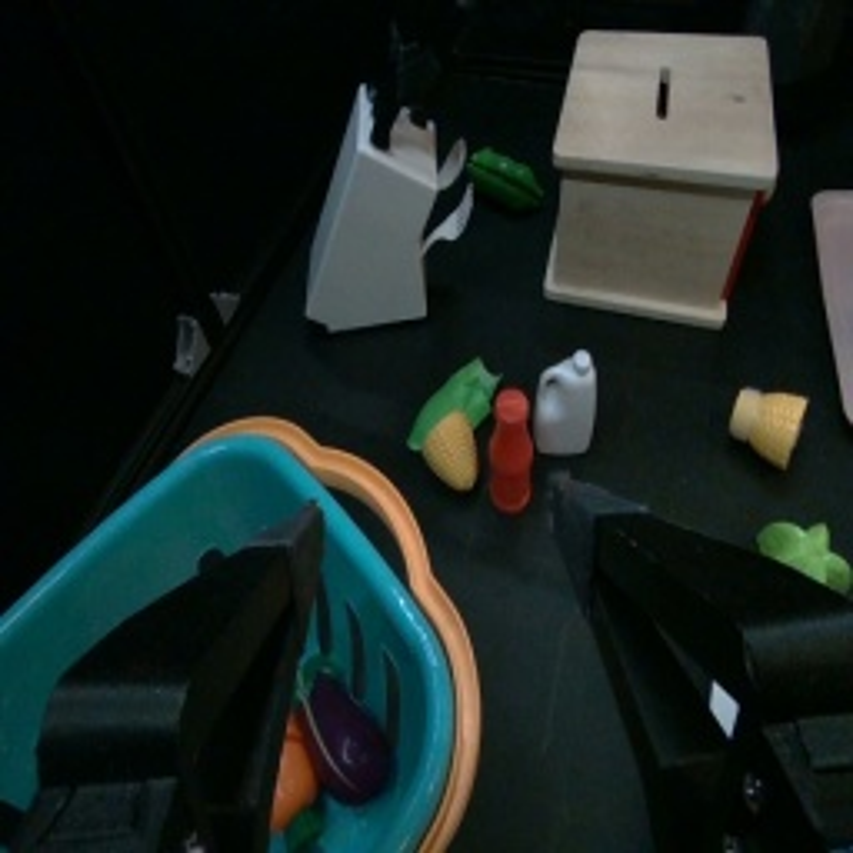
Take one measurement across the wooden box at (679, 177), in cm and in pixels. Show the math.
Physical span: about 13.1 cm
Edge pixels: (559, 169), (772, 184)
Span in pixels = sqrt((772 - 559)^2 + (184 - 169)^2) = 214 px
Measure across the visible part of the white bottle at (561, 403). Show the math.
Physical span: about 3.4 cm
Edge pixels: (538, 403), (594, 403)
Span in pixels = 594 - 538 = 56 px
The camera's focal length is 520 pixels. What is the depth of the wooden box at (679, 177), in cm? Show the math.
Depth = focal length * physical span / span in pixels = 520 * 13.1 / 214 = 31.8 cm
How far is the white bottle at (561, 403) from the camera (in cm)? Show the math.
Depth = focal length * physical span / span in pixels = 520 * 3.4 / 56 = 31.6 cm
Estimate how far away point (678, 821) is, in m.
0.098
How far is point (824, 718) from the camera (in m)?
0.072
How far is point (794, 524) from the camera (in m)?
0.310
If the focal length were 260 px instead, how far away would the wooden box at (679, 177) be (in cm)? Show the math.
Depth = focal length * physical span / span in pixels = 260 * 13.1 / 214 = 15.9 cm
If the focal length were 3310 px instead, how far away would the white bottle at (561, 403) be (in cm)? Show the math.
Depth = focal length * physical span / span in pixels = 3310 * 3.4 / 56 = 201.0 cm
